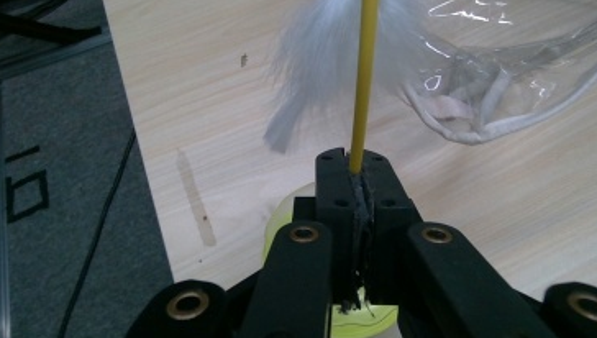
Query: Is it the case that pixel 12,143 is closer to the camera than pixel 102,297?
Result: No.
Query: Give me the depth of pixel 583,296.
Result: 5.7 cm.
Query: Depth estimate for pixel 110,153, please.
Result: 105.7 cm.
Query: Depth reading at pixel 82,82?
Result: 117.1 cm.
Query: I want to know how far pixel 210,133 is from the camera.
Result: 30.9 cm.
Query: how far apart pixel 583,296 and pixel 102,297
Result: 103.5 cm.
